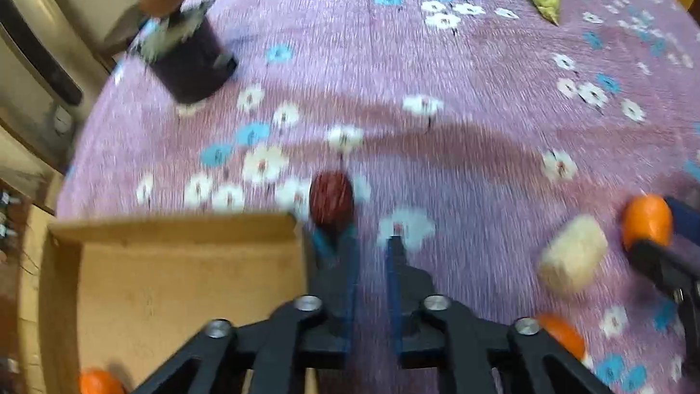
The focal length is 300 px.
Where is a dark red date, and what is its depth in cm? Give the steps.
Position in the image: (330, 197)
Opposite edges: (331, 169), (331, 239)
Size in pixels = 239 - 169 = 70 px
Physical size ~ 3.3 cm
Distance = focal length * physical size / size in pixels = 300 * 3.3 / 70 = 14.1 cm
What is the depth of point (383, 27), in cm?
20.6
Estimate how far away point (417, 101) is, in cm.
15.7
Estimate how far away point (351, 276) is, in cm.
9.5
